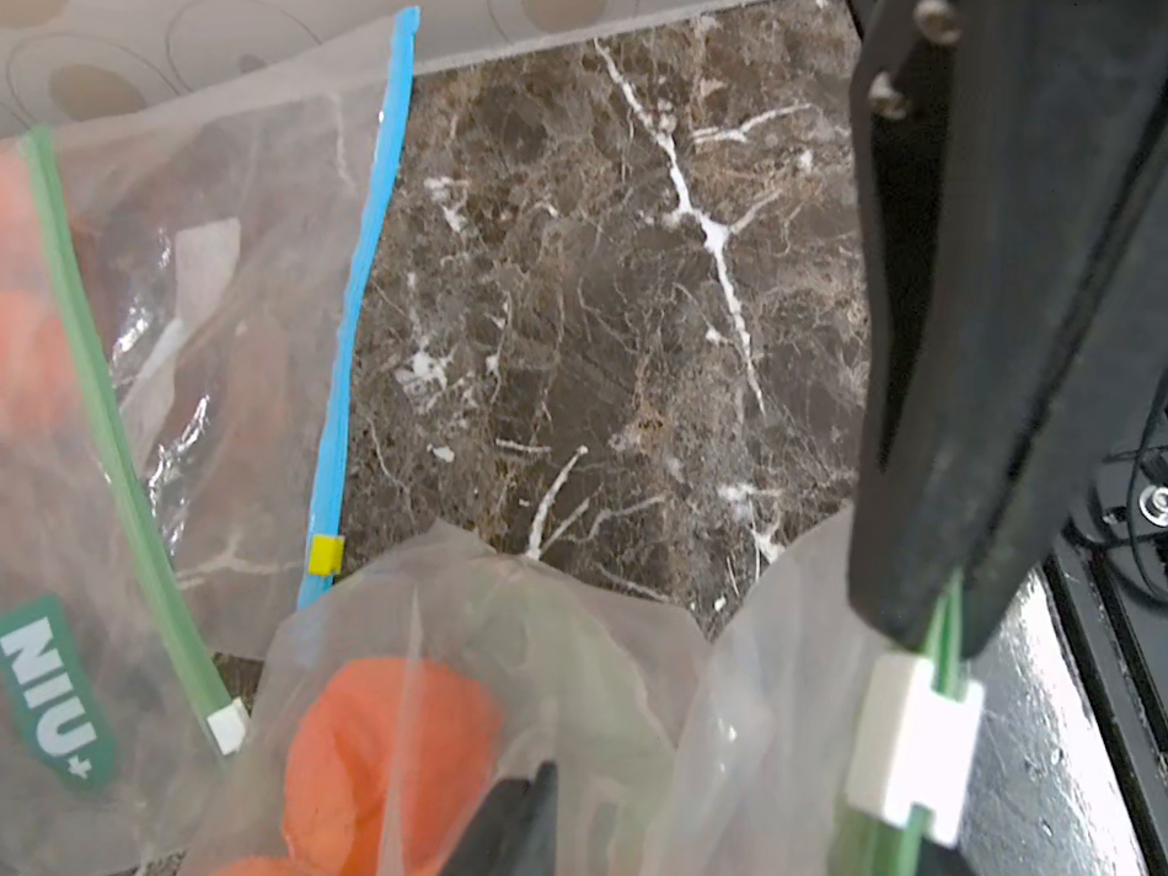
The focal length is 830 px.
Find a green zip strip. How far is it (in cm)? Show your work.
Position in the image: (185, 644)
Edge pixels: (22, 139), (212, 727)
Span in pixels = sqrt((212 - 22)^2 + (727 - 139)^2) = 618 px
True span: about 22.4 cm
Depth = focal length * true span / span in pixels = 830 * 22.4 / 618 = 30.1 cm
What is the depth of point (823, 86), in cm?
48.0
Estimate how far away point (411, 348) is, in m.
0.425
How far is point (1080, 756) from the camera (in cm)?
30.4
